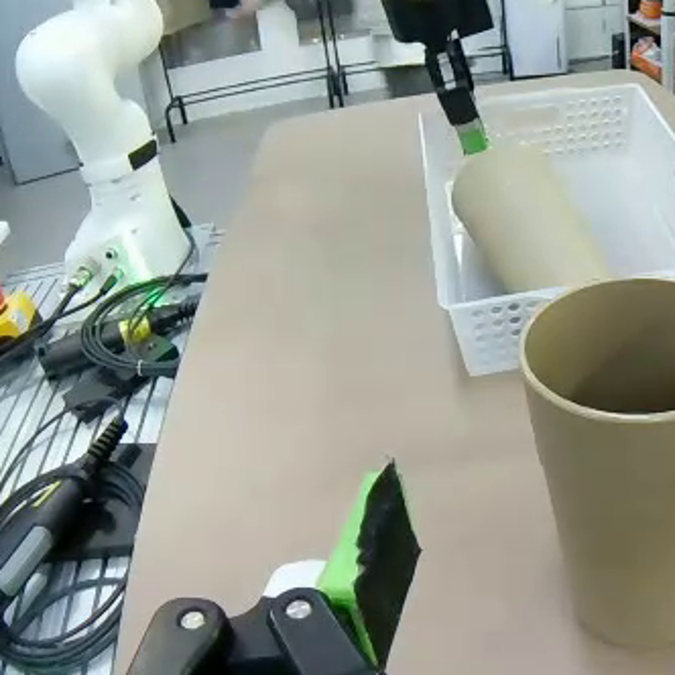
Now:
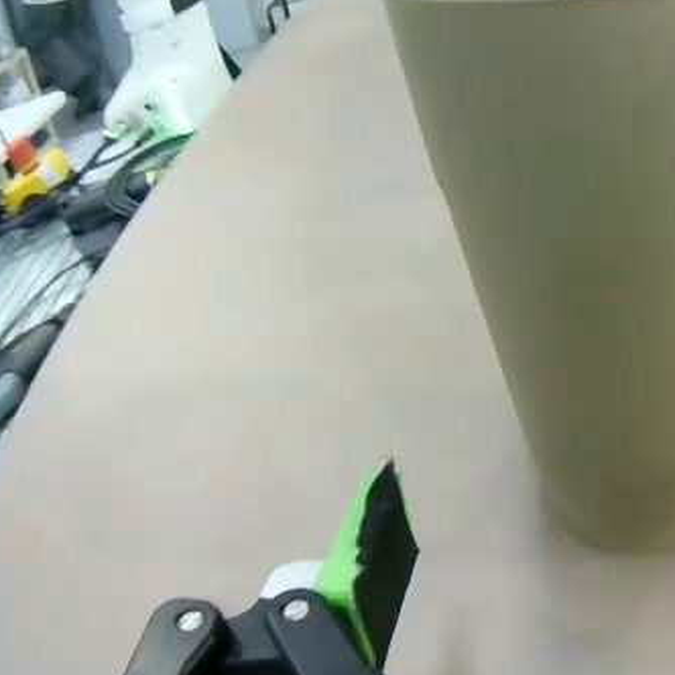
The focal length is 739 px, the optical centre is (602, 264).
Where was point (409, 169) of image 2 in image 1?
[413, 365]
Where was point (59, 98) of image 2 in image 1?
[0, 231]
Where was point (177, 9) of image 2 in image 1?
[136, 164]
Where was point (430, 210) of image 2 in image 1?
[441, 405]
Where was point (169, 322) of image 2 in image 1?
[247, 506]
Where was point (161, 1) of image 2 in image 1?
[121, 156]
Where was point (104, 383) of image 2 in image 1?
[207, 560]
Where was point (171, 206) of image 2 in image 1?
[204, 392]
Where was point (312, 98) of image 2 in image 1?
[300, 283]
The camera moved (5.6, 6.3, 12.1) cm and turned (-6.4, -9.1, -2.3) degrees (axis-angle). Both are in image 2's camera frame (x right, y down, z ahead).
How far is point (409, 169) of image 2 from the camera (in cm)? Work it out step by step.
In image 1: (413, 365)
Lens distortion: small
Without the rotation = (413, 365) rotated by (6.4, 9.1, 2.3) degrees = (533, 275)
Disparity in x = 533 - 409 = 124 px
Pixels from centre = 533 - 602 = -69 px
Depth = (focal length × move right - pixels from centre × move ahead) / disparity = (739 × 5.6 - (-69) × 12.1) / 124 = (4138.4 - (-834.9)) / 124 = 4973.3 / 124 = 40.1 cm
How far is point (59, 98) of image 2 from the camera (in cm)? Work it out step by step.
In image 1: (0, 231)
Lens distortion: too large to triangulate
Depth by eye ≈ 97.4 cm
